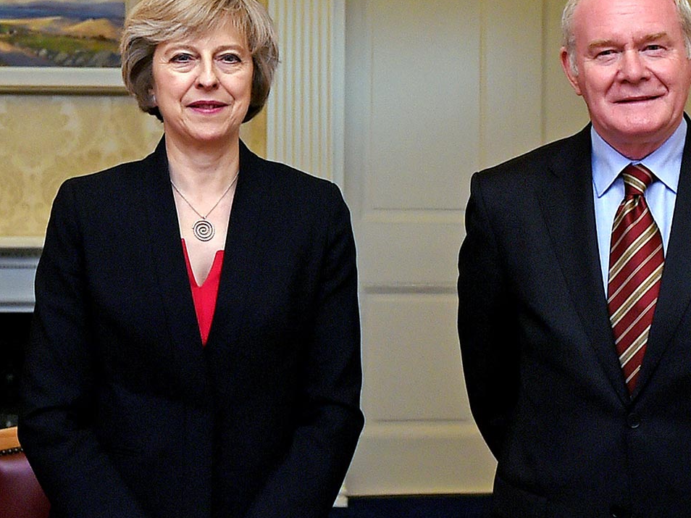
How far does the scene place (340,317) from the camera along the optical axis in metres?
2.01

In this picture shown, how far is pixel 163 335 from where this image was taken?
1887 millimetres

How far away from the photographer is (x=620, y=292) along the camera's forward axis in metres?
1.88

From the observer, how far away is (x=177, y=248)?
6.33ft

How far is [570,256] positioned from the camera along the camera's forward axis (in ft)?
6.22

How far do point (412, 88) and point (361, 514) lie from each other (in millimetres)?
1972

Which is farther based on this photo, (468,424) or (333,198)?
(468,424)

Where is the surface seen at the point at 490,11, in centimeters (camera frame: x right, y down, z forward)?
(66, -113, 664)

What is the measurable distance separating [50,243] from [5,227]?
13.8 ft

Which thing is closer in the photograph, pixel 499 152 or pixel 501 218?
pixel 501 218

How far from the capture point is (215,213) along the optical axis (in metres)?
1.99

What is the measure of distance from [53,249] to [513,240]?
64 centimetres

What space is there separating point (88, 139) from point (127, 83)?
13.7ft

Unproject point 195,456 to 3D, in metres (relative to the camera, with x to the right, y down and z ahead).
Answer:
(-0.20, 0.27, 1.87)

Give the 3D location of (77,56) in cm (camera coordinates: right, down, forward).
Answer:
(-116, -88, 607)

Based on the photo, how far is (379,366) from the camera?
649 cm

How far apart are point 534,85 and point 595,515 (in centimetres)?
500

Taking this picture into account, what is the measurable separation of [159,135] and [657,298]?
4560 mm

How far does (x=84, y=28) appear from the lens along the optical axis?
6080mm

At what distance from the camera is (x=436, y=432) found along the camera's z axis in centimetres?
651

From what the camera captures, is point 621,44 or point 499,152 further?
point 499,152
